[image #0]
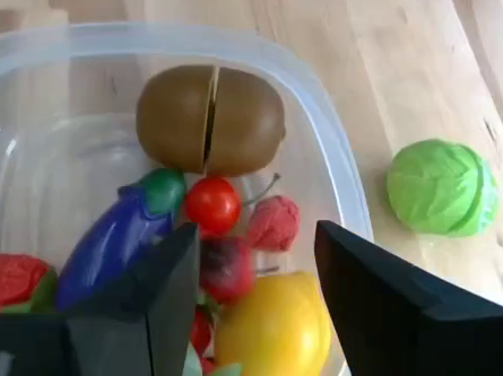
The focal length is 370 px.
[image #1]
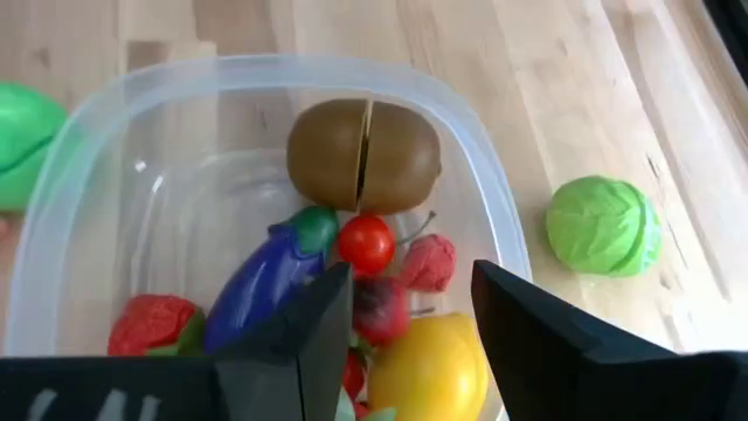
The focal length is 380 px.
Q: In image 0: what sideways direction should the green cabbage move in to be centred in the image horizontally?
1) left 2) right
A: 1
